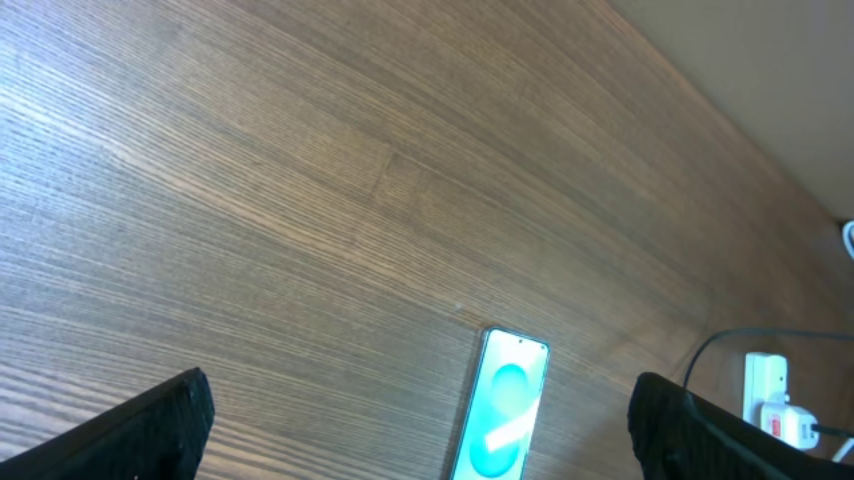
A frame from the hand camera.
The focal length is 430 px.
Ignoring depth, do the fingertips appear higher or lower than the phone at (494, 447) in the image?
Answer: In the image, the fingertips appear higher than the phone at (494, 447).
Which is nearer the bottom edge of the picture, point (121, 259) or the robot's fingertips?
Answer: The robot's fingertips are closer to the bottom edge than point (121, 259).
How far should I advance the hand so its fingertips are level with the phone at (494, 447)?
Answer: Around 17.7 cm forward.
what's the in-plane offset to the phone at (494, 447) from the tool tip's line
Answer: Translate 5.6 cm right and 24.1 cm down.
